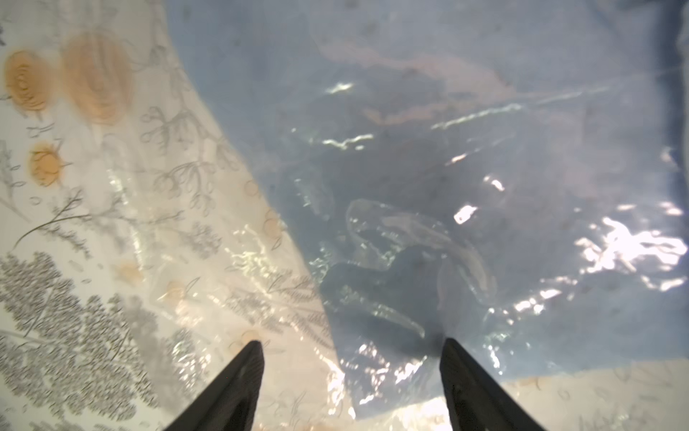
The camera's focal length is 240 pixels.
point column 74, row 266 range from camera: 13.6 cm
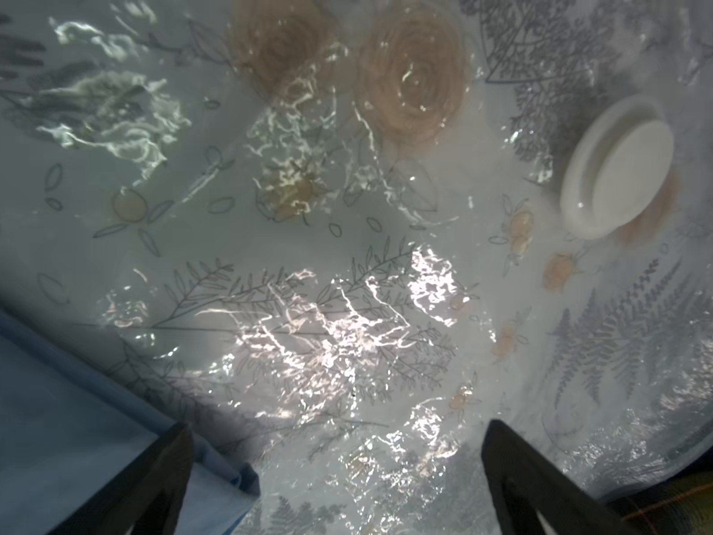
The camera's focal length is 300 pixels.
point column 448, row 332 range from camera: 14.9 cm
